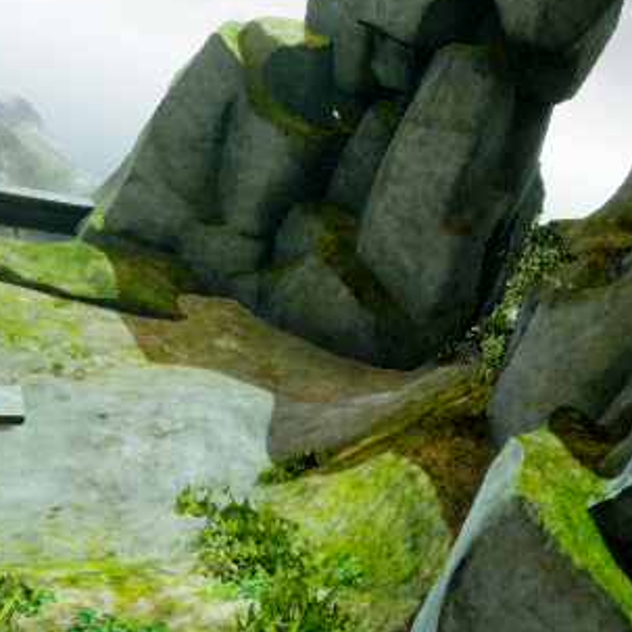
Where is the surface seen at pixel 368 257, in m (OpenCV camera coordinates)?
(1.20, -1.24, 14.45)

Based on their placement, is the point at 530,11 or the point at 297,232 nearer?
the point at 530,11

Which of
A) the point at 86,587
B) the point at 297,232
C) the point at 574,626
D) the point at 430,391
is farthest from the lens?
the point at 297,232

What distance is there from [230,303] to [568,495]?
1192 cm

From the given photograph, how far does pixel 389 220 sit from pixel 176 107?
5.72 meters

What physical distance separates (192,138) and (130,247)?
9.61 feet

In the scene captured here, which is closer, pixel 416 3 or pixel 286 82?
pixel 416 3

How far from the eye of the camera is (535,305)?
24.7 feet

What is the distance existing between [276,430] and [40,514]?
3647 millimetres

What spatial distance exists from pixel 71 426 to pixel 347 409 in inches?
154

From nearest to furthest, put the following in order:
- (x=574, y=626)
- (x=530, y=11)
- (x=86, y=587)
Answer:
(x=574, y=626) → (x=86, y=587) → (x=530, y=11)

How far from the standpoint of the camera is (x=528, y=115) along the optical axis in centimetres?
1434

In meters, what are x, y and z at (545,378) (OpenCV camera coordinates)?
(2.38, 0.65, 6.61)

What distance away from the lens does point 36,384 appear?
1019cm

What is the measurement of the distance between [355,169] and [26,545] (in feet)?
37.3

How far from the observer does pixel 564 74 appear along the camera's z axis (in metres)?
13.6

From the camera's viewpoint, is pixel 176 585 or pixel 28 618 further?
pixel 176 585

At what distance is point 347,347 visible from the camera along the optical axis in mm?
14026

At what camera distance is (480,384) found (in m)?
8.26

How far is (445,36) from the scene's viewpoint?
47.7 ft

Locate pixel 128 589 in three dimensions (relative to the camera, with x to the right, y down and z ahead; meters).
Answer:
(-1.63, 2.45, 6.18)

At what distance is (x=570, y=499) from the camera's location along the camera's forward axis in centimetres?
392

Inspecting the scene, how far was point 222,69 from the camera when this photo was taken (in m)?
15.9
